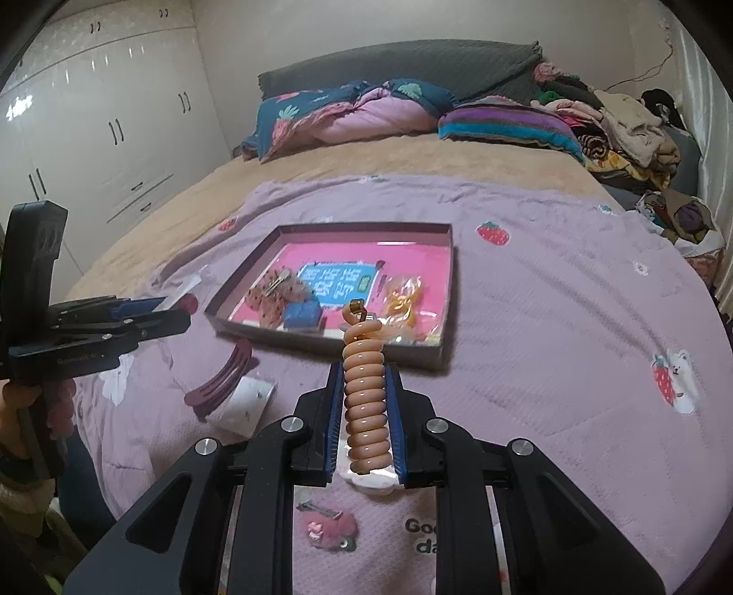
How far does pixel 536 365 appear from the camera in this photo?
24.0 cm

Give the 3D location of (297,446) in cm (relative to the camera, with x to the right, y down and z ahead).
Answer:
(-1.9, 4.2, 7.0)

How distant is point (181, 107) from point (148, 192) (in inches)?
35.42

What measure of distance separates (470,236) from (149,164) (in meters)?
2.566

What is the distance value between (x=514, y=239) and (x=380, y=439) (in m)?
0.406

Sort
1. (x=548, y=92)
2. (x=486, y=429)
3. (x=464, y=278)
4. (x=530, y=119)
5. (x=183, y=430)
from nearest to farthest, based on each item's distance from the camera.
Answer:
1. (x=486, y=429)
2. (x=183, y=430)
3. (x=464, y=278)
4. (x=530, y=119)
5. (x=548, y=92)

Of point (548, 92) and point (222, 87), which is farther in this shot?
point (222, 87)

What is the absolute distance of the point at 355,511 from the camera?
0.578 ft

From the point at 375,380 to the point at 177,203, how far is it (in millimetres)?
1409

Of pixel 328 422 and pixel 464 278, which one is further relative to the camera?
pixel 464 278

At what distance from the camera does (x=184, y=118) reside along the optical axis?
183.4cm

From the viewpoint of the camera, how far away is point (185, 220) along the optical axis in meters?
0.825

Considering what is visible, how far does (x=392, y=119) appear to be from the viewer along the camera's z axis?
1.102 meters

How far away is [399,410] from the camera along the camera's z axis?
0.085 metres

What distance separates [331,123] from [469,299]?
1.177 m

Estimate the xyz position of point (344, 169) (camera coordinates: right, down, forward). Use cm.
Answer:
(-6.9, -41.3, 84.1)

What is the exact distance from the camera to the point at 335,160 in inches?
37.81

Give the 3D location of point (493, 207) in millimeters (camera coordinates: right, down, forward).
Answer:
(247, -176, 491)

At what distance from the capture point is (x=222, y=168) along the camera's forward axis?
1.443 m

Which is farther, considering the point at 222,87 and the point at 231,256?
the point at 222,87

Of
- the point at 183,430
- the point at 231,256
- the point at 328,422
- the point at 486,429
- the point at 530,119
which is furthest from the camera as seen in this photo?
the point at 530,119

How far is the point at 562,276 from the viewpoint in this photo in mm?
318

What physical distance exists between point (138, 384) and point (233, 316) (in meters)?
0.188
